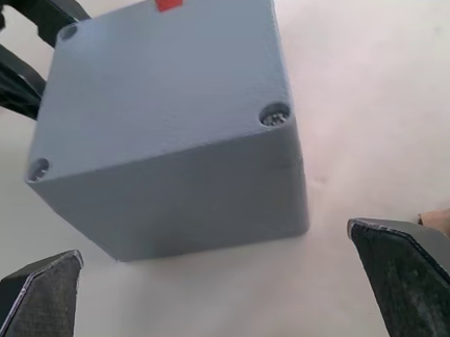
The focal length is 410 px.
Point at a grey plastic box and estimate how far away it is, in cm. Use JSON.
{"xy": [167, 155], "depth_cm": 10.3}
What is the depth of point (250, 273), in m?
0.147
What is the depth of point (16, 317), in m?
0.069
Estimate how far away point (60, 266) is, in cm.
9.3
